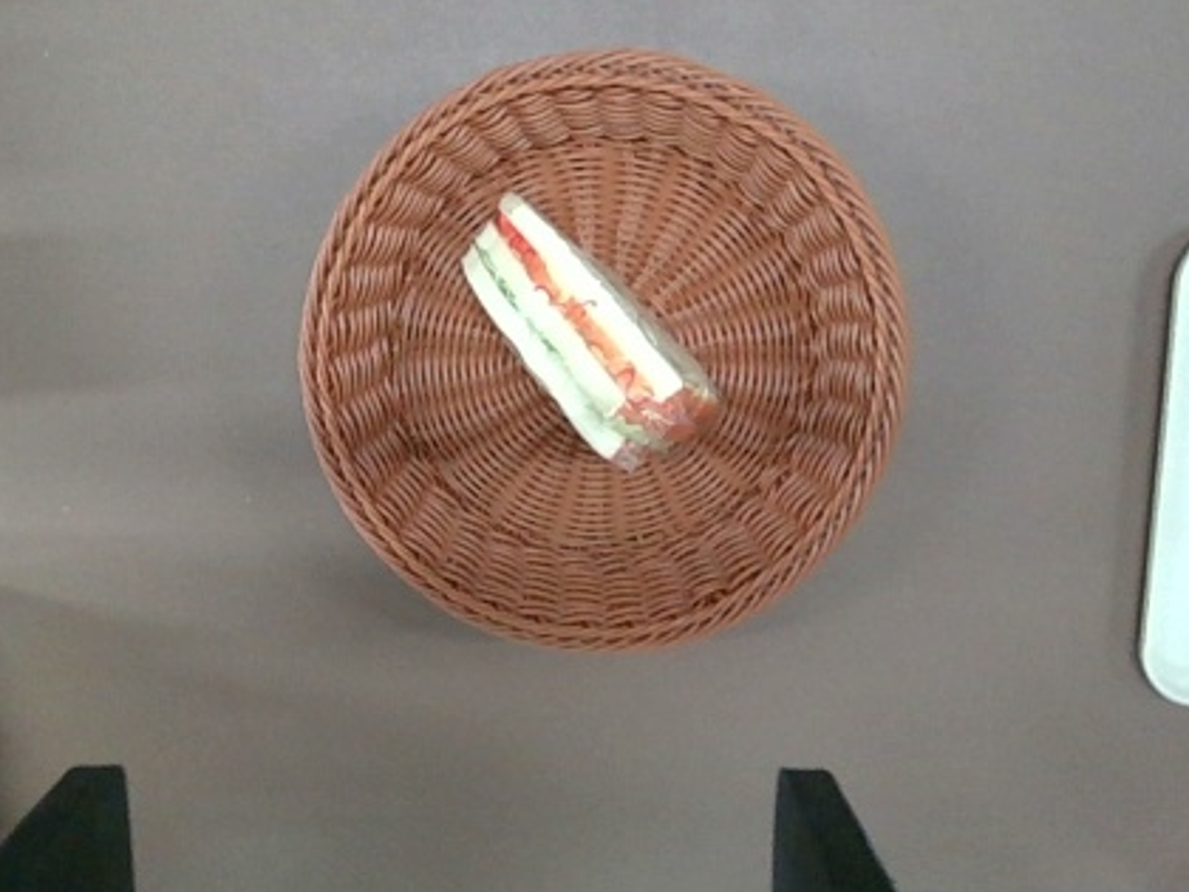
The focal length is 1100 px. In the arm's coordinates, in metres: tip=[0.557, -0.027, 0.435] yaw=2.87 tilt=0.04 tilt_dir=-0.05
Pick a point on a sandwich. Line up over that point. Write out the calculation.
Sandwich: at (590, 332)
Spot straight below the gripper: (549, 393)
Offset right in the image ≈ 0.021 m
Offset up in the image ≈ 0.039 m
Image right, in the arm's axes = (cos(yaw), sin(yaw)) = (cos(2.87), sin(2.87)) = (-0.963, 0.268)
Image up, in the arm's axes = (-sin(yaw), cos(yaw)) = (-0.268, -0.963)
Move = offset right × image right + offset up × image up = 0.021 × (-0.963, 0.268) + 0.039 × (-0.268, -0.963) = (-0.031, -0.032) m
Goal = tip + move = (0.557, -0.027) + (-0.031, -0.032) = (0.526, -0.059) m
Distance to move = √((-0.031)² + (-0.032)²) = 0.045 m
Lined up already (within 0.02 m)? 0.045 ≥ 0.02, so no
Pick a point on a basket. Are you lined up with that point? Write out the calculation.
Basket: at (397, 451)
Spot straight below the gripper: (549, 393)
Offset right in the image ≈ -0.080 m
Offset up in the image ≈ -0.030 m
Image right, in the arm's axes = (cos(yaw), sin(yaw)) = (cos(2.87), sin(2.87)) = (-0.963, 0.268)
Image up, in the arm's axes = (-sin(yaw), cos(yaw)) = (-0.268, -0.963)
Move = offset right × image right + offset up × image up = -0.080 × (-0.963, 0.268) + (-0.030) × (-0.268, -0.963) = (0.085, 0.007) m
Goal = tip + move = (0.557, -0.027) + (0.085, 0.007) = (0.642, -0.020) m
Distance to move = √(0.085² + 0.007²) = 0.085 m
Lined up (within 0.02 m)? 0.085 ≥ 0.02, so no
